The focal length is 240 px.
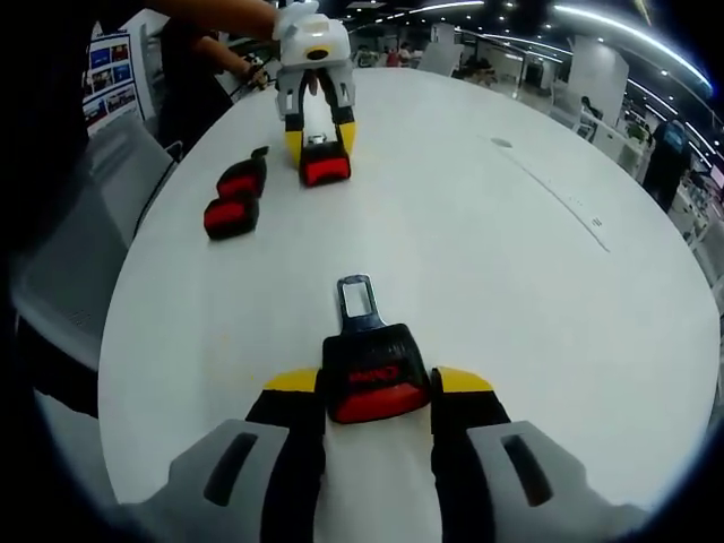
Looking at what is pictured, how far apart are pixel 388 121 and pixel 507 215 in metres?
0.288

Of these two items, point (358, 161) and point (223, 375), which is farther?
point (358, 161)

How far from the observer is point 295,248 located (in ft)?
0.631

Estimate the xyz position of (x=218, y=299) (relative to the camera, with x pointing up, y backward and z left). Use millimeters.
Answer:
(-25, -160, 118)

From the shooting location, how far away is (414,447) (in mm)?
99

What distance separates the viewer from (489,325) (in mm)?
144

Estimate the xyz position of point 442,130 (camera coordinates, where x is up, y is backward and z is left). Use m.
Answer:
(0.238, -0.354, -0.129)

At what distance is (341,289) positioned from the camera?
15.8 cm

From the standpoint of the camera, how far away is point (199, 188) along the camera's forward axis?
28.1 centimetres

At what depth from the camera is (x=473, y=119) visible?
40.6 cm

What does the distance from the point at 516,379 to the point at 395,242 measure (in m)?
0.139

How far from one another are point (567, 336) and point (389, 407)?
0.149m

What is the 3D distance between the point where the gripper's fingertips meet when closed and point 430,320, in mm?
51

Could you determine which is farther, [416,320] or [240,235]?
[240,235]

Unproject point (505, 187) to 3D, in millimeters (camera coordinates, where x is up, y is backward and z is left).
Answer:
(100, -251, -170)

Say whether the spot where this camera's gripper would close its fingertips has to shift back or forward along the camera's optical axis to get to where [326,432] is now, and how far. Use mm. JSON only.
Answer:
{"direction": "back", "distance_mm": 21}

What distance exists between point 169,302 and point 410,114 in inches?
19.54

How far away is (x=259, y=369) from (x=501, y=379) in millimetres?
151

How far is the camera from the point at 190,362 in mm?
126

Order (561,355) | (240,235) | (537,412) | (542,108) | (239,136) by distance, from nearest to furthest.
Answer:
(537,412) < (561,355) < (240,235) < (239,136) < (542,108)

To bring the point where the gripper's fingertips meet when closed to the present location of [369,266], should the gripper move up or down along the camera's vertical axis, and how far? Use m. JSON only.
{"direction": "up", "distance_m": 0.062}

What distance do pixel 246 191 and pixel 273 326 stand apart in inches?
5.62

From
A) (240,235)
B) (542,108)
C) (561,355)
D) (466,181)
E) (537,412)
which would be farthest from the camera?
(542,108)

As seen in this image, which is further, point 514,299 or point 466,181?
point 466,181

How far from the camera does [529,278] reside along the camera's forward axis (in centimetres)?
16.6

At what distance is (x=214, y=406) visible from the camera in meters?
0.109

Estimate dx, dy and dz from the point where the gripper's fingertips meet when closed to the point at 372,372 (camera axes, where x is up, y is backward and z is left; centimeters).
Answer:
(1.4, 2.5, 0.2)
